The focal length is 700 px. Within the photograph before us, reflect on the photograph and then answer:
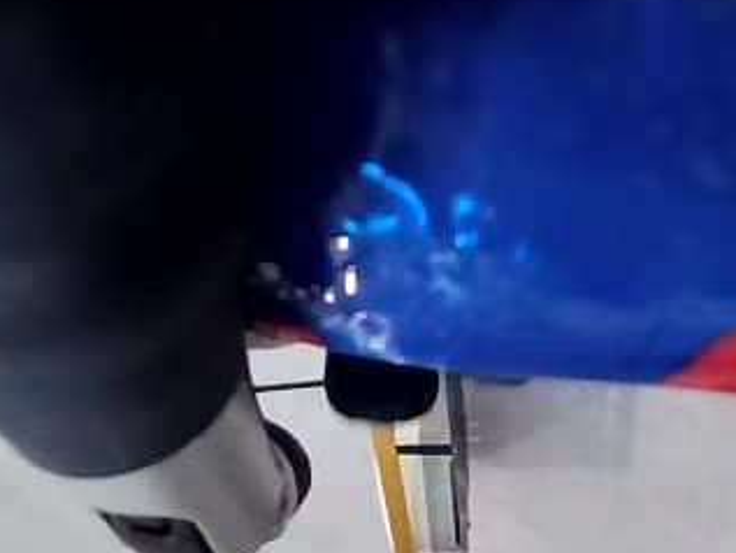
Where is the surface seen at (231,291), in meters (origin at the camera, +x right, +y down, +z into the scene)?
(-0.017, 0.002, 0.086)

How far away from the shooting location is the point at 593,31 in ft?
0.251

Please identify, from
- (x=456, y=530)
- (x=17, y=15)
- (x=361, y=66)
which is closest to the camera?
(x=17, y=15)

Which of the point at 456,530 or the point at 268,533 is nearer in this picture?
the point at 268,533

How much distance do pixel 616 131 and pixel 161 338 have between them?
59mm

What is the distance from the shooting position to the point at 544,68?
0.267ft

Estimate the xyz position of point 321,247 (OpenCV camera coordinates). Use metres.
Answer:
(-0.006, -0.003, 0.089)

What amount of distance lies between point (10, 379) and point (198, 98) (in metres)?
0.036

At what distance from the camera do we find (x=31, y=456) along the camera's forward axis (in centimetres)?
8.6

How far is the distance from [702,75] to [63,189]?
0.218ft

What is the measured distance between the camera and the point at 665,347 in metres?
0.096

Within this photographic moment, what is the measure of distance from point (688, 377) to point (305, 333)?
0.163 ft

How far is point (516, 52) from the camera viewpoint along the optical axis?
0.078 m

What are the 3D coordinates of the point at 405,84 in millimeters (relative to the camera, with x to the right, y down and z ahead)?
(4, -20, 80)

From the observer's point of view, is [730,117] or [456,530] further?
[456,530]

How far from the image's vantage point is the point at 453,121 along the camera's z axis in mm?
84

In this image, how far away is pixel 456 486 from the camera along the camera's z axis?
0.339 metres

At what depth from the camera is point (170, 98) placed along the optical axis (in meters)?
0.066

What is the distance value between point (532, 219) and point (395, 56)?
0.029 meters

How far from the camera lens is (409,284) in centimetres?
9.0

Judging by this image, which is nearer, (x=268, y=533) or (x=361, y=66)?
(x=361, y=66)

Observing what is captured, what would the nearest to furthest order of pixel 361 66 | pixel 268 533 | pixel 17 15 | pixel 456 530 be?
pixel 17 15 → pixel 361 66 → pixel 268 533 → pixel 456 530
